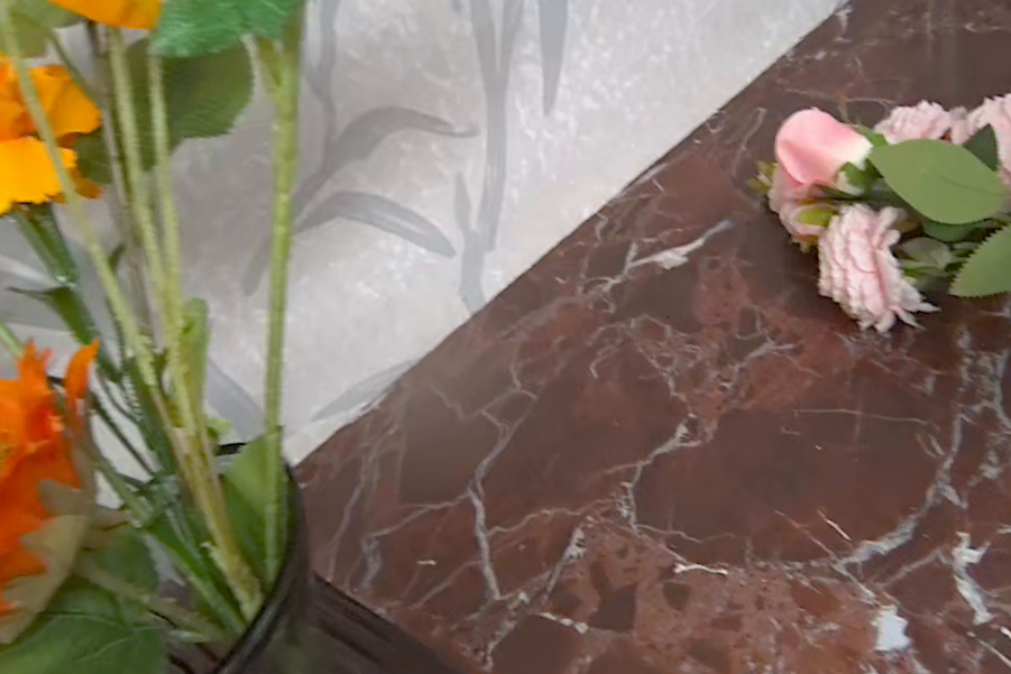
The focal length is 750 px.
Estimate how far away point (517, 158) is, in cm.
63.7
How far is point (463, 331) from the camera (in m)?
0.619
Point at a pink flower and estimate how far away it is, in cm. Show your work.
Pixel: (863, 279)
Edge pixels: (846, 207), (886, 329)
Span in pixels = sqrt((886 - 846)^2 + (329 - 207)^2) = 128 px
Real span: about 7.2 cm
Depth = focal length * real span / span in pixels = 750 * 7.2 / 128 = 42.2 cm
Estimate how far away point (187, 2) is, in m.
0.187
